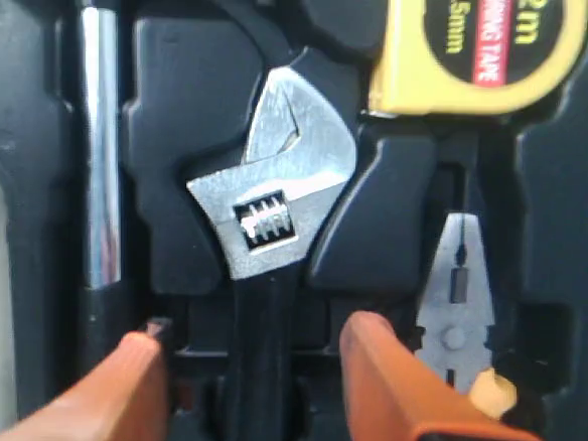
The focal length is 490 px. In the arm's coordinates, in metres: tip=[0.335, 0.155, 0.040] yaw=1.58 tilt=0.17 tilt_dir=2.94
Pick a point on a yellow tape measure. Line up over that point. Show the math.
Yellow tape measure: at (478, 50)
Going straight down, the gripper lands at: (257, 308)
Gap right in the image ≈ 0.057 m
Gap up in the image ≈ 0.075 m
Image right, in the arm's axes = (cos(yaw), sin(yaw)) = (cos(1.58), sin(1.58)) = (-0.009, 1.000)
Image up, in the arm's axes = (-sin(yaw), cos(yaw)) = (-1.000, -0.009)
Move = gap right × image right + gap up × image up = 0.057 × (-0.009, 1.000) + 0.075 × (-1.000, -0.009) = (-0.076, 0.056) m
New position = tip + move = (0.335, 0.155) + (-0.076, 0.056) = (0.259, 0.211) m
Length of the move = √((-0.076)² + 0.056²) = 0.094 m
Already lined up (within 0.02 m)? 0.094 ≥ 0.02, so no
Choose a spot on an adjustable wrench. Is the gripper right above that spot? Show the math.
Adjustable wrench: at (270, 211)
Going straight down, the gripper lands at: (257, 308)
Gap right in the image ≈ 0.002 m
Gap up in the image ≈ 0.030 m
Image right, in the arm's axes = (cos(yaw), sin(yaw)) = (cos(1.58), sin(1.58)) = (-0.009, 1.000)
Image up, in the arm's axes = (-sin(yaw), cos(yaw)) = (-1.000, -0.009)
Move = gap right × image right + gap up × image up = 0.002 × (-0.009, 1.000) + 0.030 × (-1.000, -0.009) = (-0.030, 0.002) m
New position = tip + move = (0.335, 0.155) + (-0.030, 0.002) = (0.305, 0.157) m
Length of the move = √((-0.030)² + 0.002²) = 0.030 m
Lined up (within 0.02 m)? 0.030 ≥ 0.02, so no
